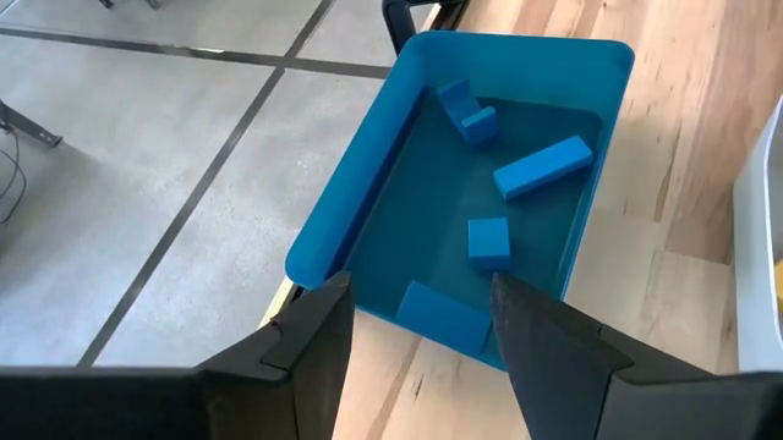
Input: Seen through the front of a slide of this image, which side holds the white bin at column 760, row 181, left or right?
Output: right
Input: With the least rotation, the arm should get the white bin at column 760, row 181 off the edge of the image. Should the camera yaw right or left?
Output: left
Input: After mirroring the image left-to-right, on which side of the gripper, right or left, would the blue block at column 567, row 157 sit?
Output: left
